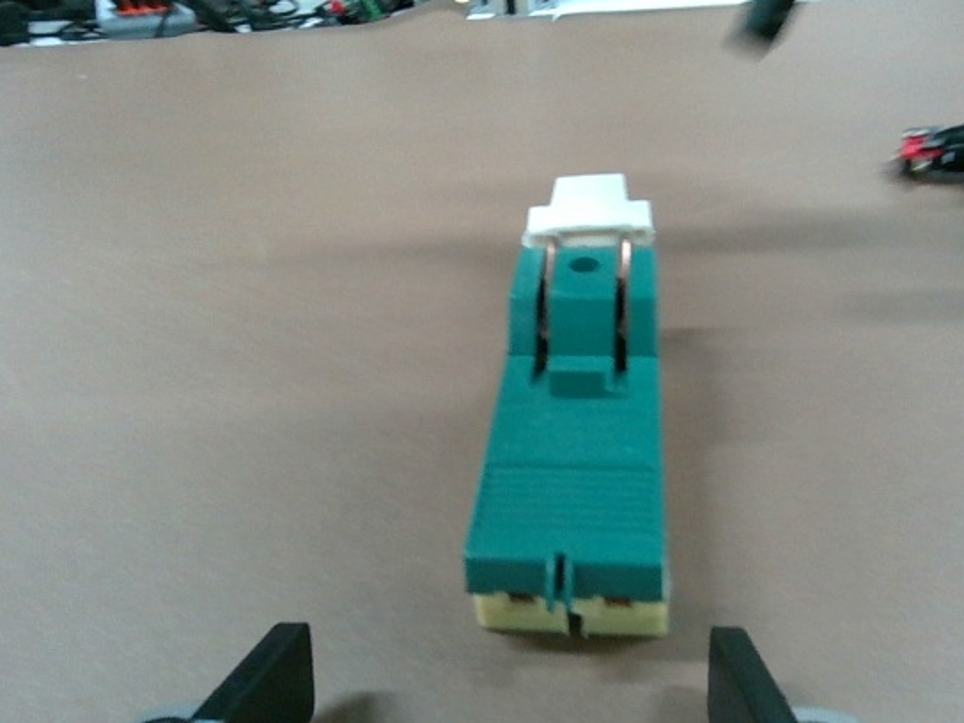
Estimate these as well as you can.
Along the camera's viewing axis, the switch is 160 mm out.
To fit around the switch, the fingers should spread 41 mm.
